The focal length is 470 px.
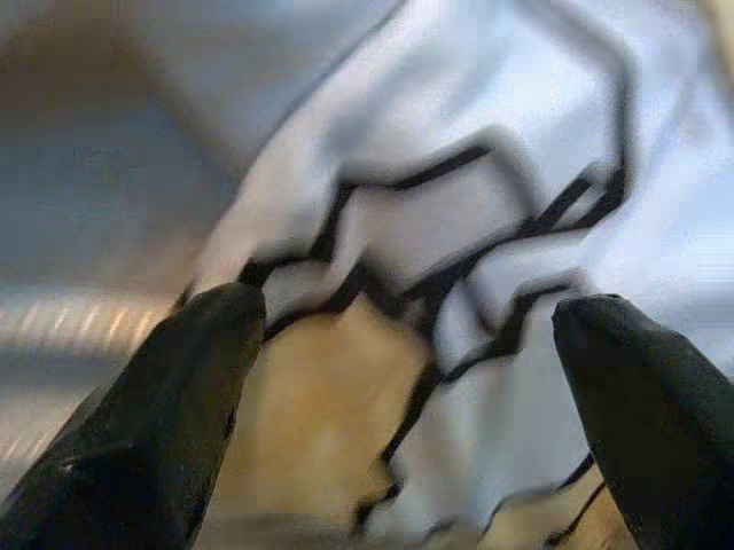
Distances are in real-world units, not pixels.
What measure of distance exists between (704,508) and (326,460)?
3.71 inches

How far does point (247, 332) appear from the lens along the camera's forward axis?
92 millimetres

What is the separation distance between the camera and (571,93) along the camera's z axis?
11.6 centimetres

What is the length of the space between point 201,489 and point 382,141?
7.9 cm

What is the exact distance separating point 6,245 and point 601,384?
0.135 meters

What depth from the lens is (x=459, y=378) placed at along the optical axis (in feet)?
0.418

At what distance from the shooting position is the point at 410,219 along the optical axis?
0.374 ft

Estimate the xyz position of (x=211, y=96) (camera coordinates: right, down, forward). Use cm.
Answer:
(-3.5, -4.0, 10.3)

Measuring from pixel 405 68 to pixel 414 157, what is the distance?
0.020 meters

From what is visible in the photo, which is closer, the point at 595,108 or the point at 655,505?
the point at 655,505

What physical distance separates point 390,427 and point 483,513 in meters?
0.055

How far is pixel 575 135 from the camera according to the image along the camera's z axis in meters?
0.118

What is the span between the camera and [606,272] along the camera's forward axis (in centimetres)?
12.6

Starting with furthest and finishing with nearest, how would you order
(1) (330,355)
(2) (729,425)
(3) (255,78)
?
(1) (330,355)
(3) (255,78)
(2) (729,425)

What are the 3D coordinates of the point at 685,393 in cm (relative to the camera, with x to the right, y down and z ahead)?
(4.5, 1.7, 6.4)

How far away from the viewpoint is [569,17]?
0.380 feet

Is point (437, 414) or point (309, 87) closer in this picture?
point (309, 87)

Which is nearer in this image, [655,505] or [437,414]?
[655,505]

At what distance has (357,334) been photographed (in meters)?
0.122

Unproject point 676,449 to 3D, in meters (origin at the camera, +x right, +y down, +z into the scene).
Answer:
(0.043, 0.024, 0.064)

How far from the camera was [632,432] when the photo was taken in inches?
2.89

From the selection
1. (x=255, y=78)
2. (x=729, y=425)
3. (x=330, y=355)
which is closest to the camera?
(x=729, y=425)
